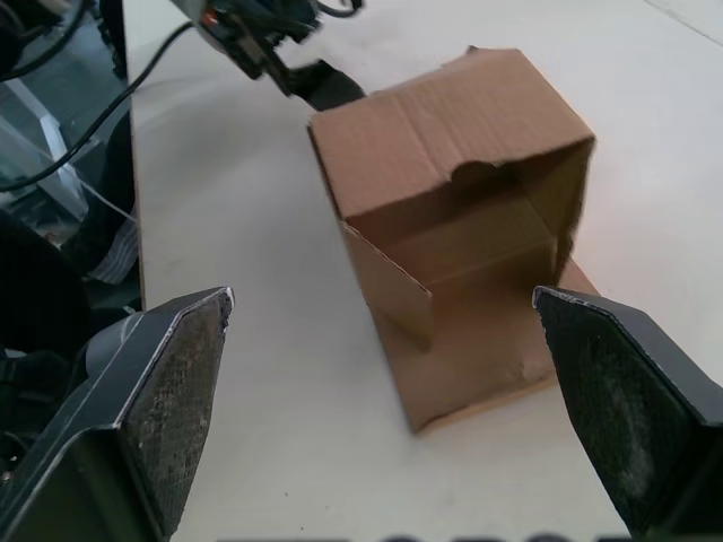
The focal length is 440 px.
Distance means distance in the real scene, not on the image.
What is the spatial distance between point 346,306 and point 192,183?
0.150 meters

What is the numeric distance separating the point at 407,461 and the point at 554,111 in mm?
150

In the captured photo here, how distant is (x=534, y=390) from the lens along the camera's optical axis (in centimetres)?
18.0

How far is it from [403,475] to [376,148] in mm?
132

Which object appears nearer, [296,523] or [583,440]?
[583,440]

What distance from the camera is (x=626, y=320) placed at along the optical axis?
7.3 cm

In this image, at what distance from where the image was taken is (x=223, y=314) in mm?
97

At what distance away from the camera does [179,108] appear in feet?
1.138

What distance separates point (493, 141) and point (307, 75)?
151 millimetres

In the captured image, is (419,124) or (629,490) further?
(419,124)

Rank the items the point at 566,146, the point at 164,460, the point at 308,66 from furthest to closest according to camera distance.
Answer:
the point at 308,66
the point at 566,146
the point at 164,460

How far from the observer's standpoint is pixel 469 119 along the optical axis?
0.181m

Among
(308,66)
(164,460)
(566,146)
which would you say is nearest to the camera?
(164,460)

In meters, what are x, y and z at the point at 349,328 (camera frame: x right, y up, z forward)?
(-0.005, -0.030, 0.215)

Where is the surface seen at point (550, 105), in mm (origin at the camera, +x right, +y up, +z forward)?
(75, 64, 173)

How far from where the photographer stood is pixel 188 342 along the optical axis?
0.250ft

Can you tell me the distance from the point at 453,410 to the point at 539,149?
10.8cm

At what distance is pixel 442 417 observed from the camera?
0.183 meters

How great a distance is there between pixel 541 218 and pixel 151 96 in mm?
323

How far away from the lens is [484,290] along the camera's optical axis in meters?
0.210

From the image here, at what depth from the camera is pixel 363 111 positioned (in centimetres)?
19.6

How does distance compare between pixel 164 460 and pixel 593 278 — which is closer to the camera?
pixel 164 460

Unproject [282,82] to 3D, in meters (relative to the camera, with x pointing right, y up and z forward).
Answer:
(-0.047, 0.112, 0.268)
